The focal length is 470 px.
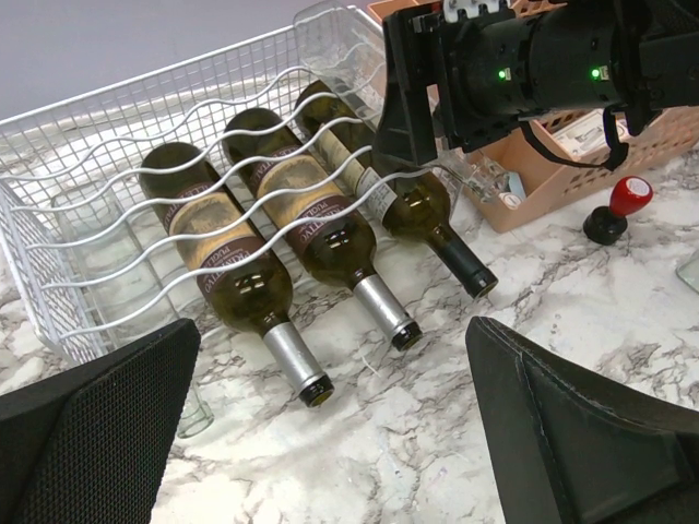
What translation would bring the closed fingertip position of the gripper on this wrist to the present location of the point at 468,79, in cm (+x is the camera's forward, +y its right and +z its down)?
(15.3, 8.1, -13.7)

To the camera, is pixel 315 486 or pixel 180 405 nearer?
pixel 180 405

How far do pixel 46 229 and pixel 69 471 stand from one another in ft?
1.561

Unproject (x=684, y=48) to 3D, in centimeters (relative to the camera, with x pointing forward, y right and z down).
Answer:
(19.4, 13.9, -8.9)

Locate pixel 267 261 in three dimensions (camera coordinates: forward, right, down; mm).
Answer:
(405, -70, 0)

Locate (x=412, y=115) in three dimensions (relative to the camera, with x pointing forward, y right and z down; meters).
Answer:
(0.324, 0.043, -0.100)

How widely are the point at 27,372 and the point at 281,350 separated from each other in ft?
0.770

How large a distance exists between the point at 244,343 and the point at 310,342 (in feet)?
0.204

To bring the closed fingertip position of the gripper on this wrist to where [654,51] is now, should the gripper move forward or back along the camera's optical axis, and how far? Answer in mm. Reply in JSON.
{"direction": "forward", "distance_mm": 55}

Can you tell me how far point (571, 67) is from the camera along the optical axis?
0.242 meters

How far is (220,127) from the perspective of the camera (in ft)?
1.925

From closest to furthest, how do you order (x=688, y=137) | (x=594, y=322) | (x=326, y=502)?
(x=326, y=502) < (x=594, y=322) < (x=688, y=137)

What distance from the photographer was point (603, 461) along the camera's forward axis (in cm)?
7.1

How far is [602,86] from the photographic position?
235 mm

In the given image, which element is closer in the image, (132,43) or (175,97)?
(132,43)

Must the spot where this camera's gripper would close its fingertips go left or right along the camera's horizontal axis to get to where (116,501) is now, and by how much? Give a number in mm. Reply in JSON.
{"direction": "left", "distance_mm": 43}

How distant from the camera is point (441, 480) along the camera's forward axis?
15.19 inches

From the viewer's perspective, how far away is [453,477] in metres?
0.388

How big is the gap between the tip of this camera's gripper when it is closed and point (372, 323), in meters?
0.315

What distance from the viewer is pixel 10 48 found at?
0.505m

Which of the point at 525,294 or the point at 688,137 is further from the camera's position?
the point at 688,137

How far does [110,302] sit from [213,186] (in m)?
0.159

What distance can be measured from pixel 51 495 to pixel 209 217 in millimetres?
357

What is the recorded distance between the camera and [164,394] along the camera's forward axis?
122 millimetres

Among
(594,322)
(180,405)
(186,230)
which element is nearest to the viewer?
(180,405)

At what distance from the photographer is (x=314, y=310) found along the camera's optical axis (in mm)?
464

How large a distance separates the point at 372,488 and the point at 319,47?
1.365ft
